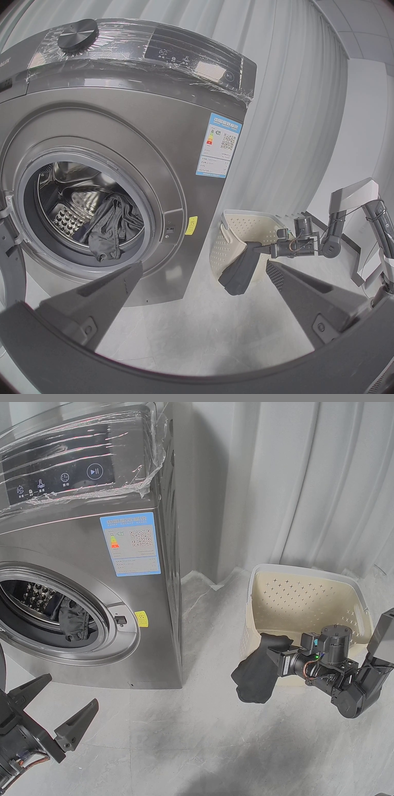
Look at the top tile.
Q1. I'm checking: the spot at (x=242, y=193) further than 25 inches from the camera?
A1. Yes

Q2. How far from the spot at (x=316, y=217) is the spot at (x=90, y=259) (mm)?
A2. roughly 2414 millimetres

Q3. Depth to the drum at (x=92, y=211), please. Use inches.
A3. It's 19.7 inches away.

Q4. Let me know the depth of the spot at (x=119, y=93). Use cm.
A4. Depth: 13.6 centimetres.

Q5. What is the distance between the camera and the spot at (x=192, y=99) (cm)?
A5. Maybe 17.2 centimetres.

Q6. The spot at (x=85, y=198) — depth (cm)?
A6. The depth is 47.0 centimetres.

